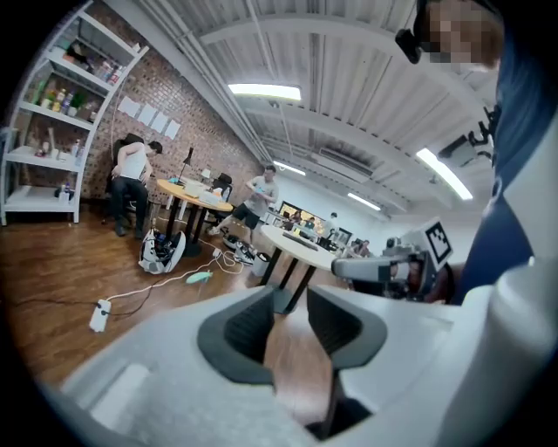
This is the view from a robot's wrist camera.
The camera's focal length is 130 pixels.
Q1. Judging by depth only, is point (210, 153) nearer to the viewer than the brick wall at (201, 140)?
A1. No.

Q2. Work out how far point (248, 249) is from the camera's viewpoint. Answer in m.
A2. 2.062 m.

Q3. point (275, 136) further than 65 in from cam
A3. Yes.

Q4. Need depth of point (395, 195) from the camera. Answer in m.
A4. I'd say 3.241 m.

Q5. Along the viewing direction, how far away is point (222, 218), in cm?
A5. It's roughly 244.6 cm from the lens.

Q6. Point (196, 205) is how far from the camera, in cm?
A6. About 125.3 cm from the camera.

